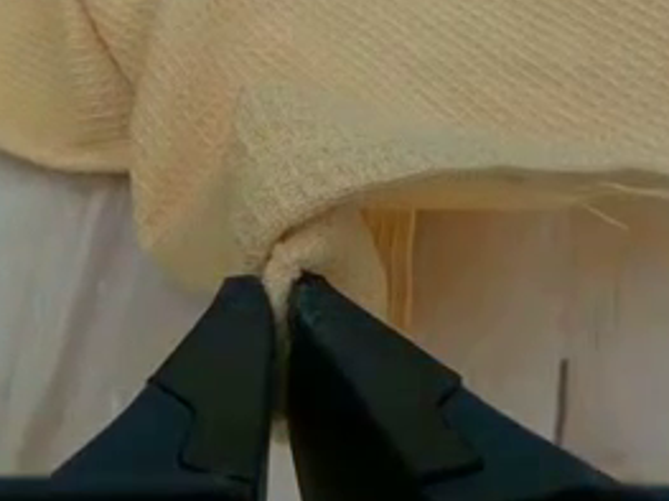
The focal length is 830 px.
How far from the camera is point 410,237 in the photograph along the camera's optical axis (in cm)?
21.1

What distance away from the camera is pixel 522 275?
207mm

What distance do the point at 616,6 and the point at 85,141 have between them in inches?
5.85

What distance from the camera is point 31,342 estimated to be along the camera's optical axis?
0.23 m

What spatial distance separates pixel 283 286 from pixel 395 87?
0.11m

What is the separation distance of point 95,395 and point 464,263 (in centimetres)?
10.3

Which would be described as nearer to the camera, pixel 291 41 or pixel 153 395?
pixel 153 395

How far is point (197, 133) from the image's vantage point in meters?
0.21

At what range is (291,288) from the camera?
4.14 inches

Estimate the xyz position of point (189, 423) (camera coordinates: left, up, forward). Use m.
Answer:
(0.012, -0.014, 0.068)

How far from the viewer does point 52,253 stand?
0.783 ft

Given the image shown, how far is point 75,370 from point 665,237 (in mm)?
152

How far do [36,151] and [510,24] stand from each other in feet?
0.47

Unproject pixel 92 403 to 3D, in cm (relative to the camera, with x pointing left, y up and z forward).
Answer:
(6.6, -4.2, 22.1)

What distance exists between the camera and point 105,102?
0.24 meters

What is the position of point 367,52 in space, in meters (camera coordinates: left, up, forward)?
(-0.008, 0.050, 0.210)

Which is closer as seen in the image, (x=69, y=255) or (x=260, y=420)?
(x=260, y=420)

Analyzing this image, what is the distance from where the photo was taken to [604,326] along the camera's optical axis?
0.20m

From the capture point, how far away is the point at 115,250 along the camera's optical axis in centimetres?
23.4

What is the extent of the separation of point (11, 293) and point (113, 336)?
0.04 m

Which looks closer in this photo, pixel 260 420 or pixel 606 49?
pixel 260 420
